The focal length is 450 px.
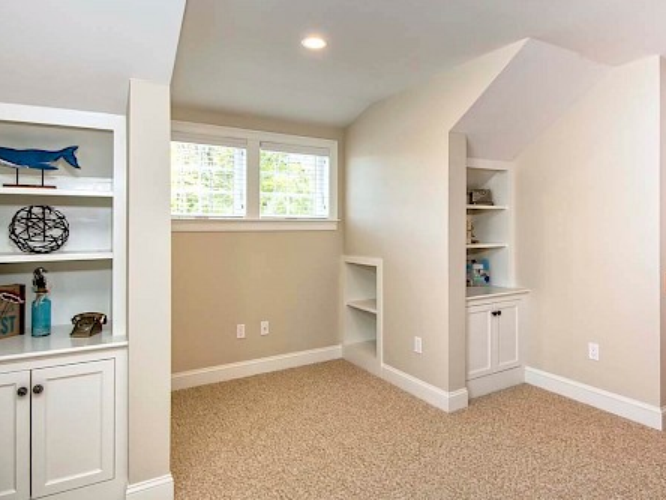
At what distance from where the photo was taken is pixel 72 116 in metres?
2.17

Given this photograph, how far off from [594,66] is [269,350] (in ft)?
10.8

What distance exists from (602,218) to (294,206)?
2.49m

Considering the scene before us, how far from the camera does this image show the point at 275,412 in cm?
313

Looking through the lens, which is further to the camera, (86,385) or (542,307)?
(542,307)

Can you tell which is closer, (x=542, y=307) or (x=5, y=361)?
(x=5, y=361)

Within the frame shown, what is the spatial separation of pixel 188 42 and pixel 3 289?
1.60 m

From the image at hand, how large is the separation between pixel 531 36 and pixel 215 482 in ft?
9.61

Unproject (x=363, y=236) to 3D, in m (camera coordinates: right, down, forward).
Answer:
(0.28, -0.12, 4.02)

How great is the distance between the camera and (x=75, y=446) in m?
2.07

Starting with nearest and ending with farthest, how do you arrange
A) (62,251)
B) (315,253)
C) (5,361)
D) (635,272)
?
(5,361) < (62,251) < (635,272) < (315,253)

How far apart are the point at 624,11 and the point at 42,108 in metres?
2.82

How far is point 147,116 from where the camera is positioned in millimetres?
2060

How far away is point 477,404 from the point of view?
125 inches

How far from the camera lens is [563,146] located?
3.24 m

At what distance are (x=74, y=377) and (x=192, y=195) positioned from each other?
6.30 feet

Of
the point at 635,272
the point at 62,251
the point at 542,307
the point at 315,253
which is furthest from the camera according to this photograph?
the point at 315,253

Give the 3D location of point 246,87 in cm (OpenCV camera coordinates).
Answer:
(-62, -118, 331)

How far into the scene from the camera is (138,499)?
2.08 metres

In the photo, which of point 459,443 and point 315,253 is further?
point 315,253

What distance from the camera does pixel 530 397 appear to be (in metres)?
3.27

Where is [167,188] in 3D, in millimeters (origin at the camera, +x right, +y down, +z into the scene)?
(-760, -284, 2121)

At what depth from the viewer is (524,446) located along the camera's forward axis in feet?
8.31
